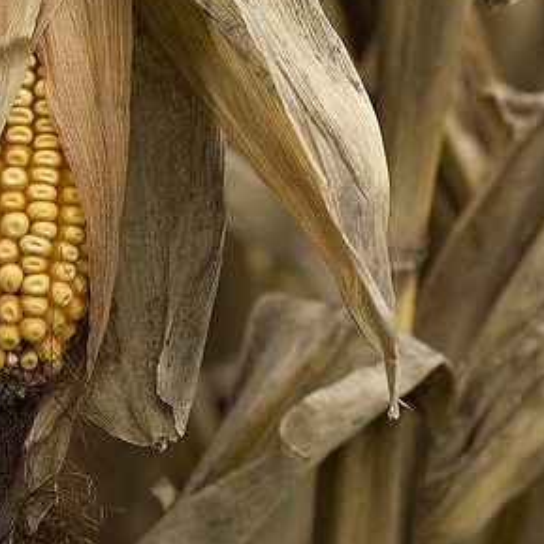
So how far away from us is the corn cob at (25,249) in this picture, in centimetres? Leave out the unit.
56.9

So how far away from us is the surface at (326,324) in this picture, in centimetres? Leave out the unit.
76.2

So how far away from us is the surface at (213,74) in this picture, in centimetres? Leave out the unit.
59.5

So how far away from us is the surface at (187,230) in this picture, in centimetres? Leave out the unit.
61.3

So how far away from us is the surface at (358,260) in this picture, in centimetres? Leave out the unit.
55.6

